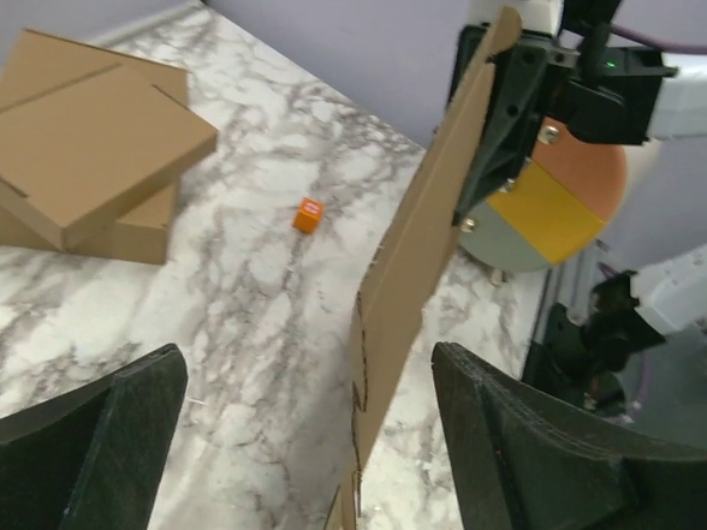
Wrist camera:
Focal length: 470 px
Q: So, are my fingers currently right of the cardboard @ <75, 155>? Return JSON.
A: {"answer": true}
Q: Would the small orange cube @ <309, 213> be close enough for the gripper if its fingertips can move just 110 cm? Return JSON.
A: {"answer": true}
